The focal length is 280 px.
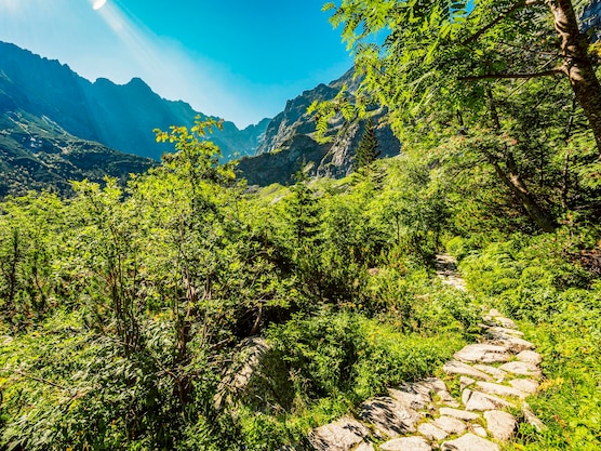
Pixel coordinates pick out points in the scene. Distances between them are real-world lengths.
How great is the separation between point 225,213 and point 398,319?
5873mm

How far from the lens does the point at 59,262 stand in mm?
3878

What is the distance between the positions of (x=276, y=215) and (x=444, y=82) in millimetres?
9046

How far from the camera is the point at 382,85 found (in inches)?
139

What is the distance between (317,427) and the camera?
190 inches

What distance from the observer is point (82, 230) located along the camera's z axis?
4169 millimetres

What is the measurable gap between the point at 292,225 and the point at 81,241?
23.6 ft

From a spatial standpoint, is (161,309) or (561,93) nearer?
(161,309)

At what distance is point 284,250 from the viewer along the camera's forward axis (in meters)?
10.5

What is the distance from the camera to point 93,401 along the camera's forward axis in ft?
11.5

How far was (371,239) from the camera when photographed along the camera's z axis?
44.3 feet

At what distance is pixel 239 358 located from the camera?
5.53 metres

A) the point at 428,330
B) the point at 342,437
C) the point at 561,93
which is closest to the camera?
the point at 342,437

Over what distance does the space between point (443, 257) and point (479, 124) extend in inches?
223

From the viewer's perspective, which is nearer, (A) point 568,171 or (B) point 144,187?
(B) point 144,187

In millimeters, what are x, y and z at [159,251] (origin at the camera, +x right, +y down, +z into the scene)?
(-2490, 457, 4856)

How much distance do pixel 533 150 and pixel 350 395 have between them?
1136 centimetres

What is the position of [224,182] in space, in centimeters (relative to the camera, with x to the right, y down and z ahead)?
(-197, -110, 714)

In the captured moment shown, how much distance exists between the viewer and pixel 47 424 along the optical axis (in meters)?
3.03

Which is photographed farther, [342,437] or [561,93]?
[561,93]

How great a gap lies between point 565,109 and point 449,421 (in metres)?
10.7

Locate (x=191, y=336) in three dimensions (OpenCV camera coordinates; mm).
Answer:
(-2203, 2243, 5602)

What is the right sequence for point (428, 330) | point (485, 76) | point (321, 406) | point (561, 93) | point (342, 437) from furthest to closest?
point (561, 93) > point (428, 330) > point (321, 406) > point (342, 437) > point (485, 76)
